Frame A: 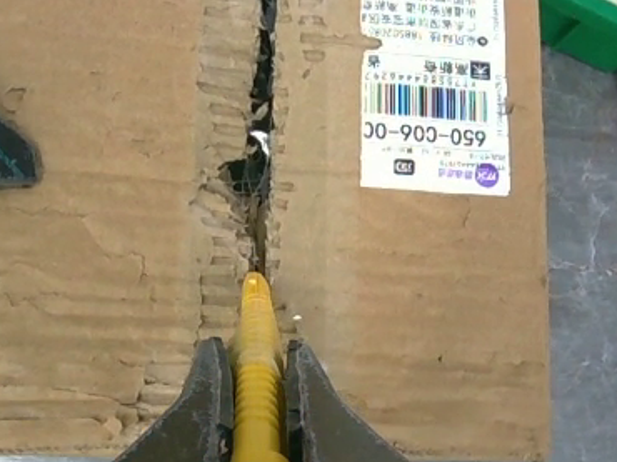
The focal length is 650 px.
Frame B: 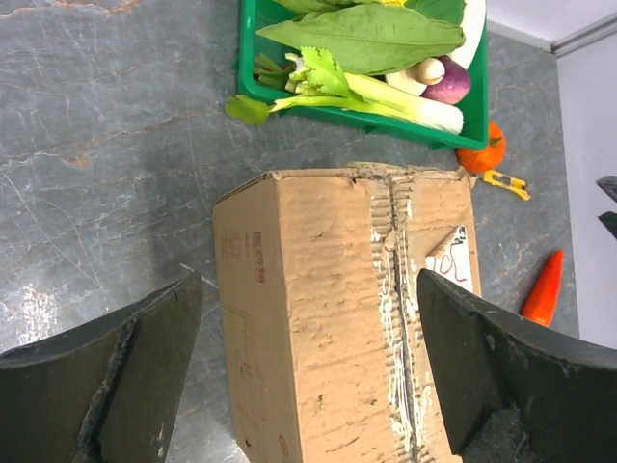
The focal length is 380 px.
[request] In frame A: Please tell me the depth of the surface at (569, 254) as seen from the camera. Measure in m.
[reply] 0.422
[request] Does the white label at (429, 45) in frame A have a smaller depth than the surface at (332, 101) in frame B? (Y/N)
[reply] Y
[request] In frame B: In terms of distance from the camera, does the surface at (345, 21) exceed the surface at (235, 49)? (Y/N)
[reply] N
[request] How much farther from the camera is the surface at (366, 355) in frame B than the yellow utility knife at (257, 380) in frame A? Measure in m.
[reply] 0.147
